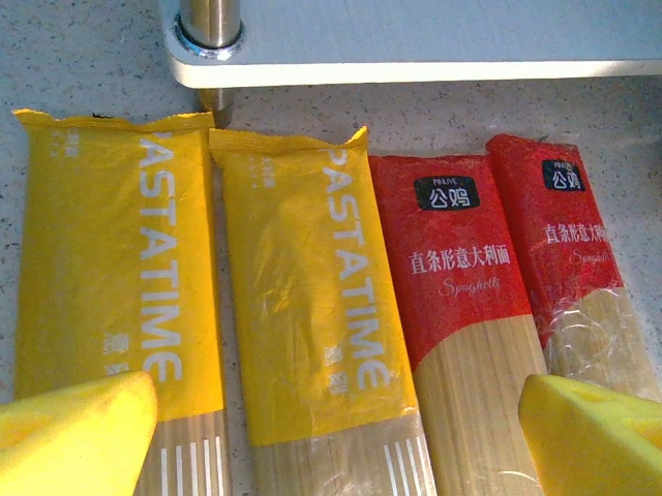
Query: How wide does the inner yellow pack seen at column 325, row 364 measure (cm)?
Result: 7.9 cm.
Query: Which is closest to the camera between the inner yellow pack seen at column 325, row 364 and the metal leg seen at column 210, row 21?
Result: The metal leg.
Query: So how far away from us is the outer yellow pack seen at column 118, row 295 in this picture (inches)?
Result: 6.8 in.
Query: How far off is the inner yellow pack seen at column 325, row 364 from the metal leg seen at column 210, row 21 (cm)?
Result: 15.6 cm.
